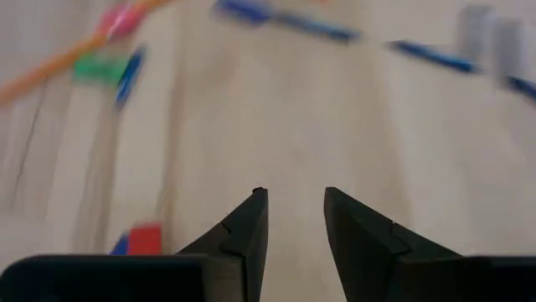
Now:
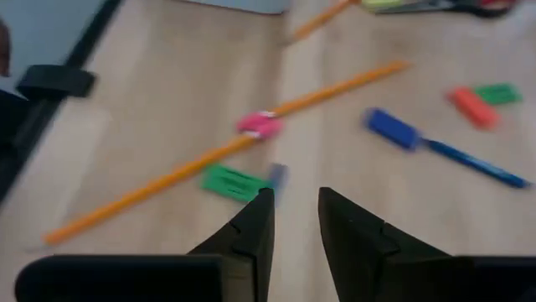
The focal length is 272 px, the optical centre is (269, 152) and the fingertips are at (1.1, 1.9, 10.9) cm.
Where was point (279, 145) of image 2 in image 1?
[140, 35]
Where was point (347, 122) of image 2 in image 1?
[201, 12]
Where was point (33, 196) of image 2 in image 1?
out of view
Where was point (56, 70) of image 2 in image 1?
out of view
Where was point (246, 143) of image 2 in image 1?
[108, 36]
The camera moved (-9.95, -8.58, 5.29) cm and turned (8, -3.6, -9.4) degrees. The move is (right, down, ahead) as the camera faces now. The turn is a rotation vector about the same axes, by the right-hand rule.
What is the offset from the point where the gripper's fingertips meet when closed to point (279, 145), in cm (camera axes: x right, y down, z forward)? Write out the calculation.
Match in image 1: (140, 35)
Lens distortion: small
Without the rotation = (140, 35) rotated by (-8, 3.6, 9.4) degrees = (182, 63)
Disparity in x = 182 − 279 = -97 px
Pixels from centre = 182 − 269 = -87 px
Depth = (focal length × move right − pixels from centre × move ahead) ÷ disparity = (272 × (-9.95) − (-87) × 5.29) ÷ (-97) = (-2706.4 − (-460.23)) ÷ (-97) = -2246.17 ÷ (-97) = 23.2 cm
Right of the camera = (x − centre x) × depth ÷ focal length = (279 − 269) × 23.2 ÷ 272 = 0.9 cm
Down from the camera = (y − centre y) × depth ÷ focal length = (145 − 152) × 23.2 ÷ 272 = -0.6 cm
From the fingertips = (right, down, depth) − fingertips = (0.9, -0.6, 23.2) − (1.1, 1.9, 10.9) = (-0.2, -2.5, 12.3) cm
If I closed now, would that point be between the fingertips? no
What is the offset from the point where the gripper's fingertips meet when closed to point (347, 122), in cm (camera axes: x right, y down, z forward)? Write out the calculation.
Match in image 1: (201, 12)
Lens distortion: small
Without the rotation = (201, 12) rotated by (-8, 3.6, 9.4) degrees = (241, 51)
Disparity in x = 241 − 347 = -106 px
Pixels from centre = 241 − 269 = -28 px
Depth = (focal length × move right − pixels from centre × move ahead) ÷ disparity = (272 × (-9.95) − (-28) × 5.29) ÷ (-106) = (-2706.4 − (-148.12)) ÷ (-106) = -2558.28 ÷ (-106) = 24.1 cm
Right of the camera = (x − centre x) × depth ÷ focal length = (347 − 269) × 24.1 ÷ 272 = 6.9 cm
Down from the camera = (y − centre y) × depth ÷ focal length = (122 − 152) × 24.1 ÷ 272 = -2.7 cm
From the fingertips = (right, down, depth) − fingertips = (6.9, -2.7, 24.1) − (1.1, 1.9, 10.9) = (5.8, -4.6, 13.2) cm
If I closed now, would that point be between the fingertips? no
